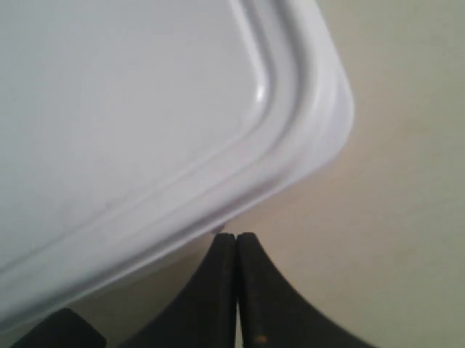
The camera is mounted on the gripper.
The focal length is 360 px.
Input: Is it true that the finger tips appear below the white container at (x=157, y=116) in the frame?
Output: yes
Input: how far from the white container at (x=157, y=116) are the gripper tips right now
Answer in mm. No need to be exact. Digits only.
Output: 73
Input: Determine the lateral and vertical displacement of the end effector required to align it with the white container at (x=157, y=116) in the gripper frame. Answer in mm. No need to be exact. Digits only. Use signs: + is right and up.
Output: -33, 37
